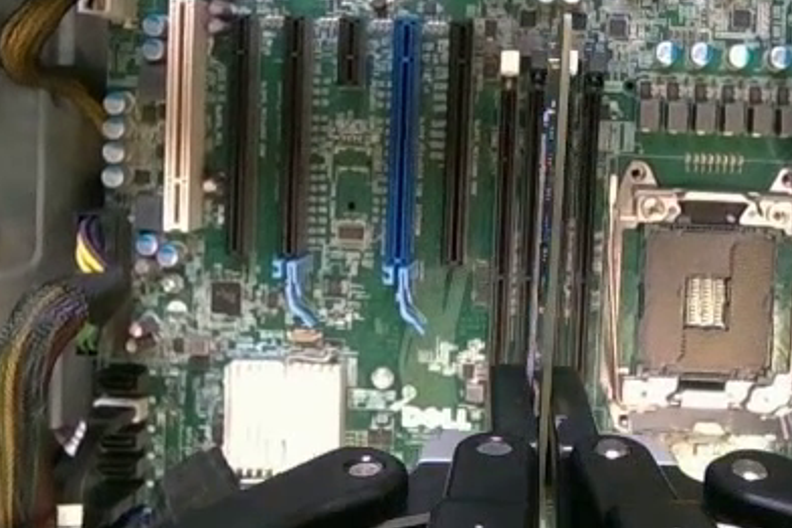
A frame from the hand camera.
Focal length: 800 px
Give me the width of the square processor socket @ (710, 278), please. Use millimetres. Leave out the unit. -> 49
